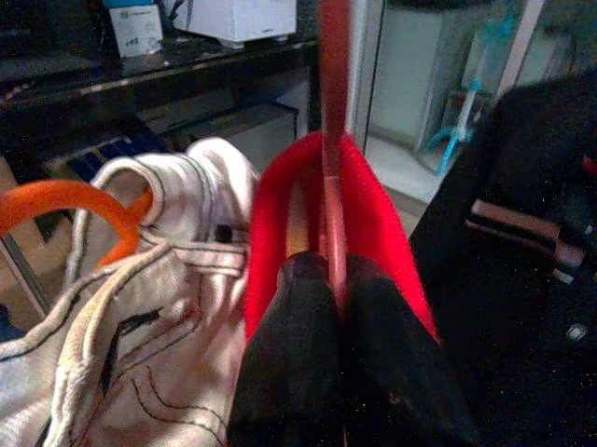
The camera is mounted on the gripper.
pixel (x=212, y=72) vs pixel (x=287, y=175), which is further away Pixel (x=212, y=72)
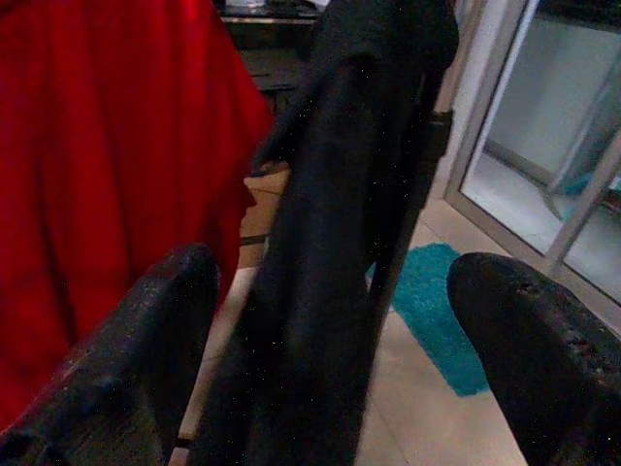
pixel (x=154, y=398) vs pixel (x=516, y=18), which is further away Pixel (x=516, y=18)
